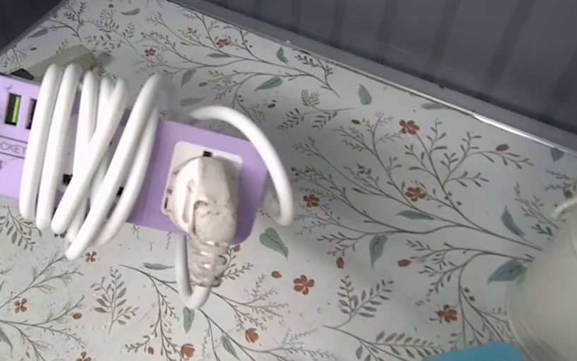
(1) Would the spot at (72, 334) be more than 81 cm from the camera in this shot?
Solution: no
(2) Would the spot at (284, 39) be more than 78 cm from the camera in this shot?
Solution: no
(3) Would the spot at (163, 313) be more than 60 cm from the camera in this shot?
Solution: no
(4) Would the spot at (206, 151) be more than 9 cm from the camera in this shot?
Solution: yes
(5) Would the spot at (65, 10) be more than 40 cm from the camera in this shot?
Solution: yes
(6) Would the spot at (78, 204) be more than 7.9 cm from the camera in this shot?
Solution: yes
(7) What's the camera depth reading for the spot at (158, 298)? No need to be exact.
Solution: around 40 cm
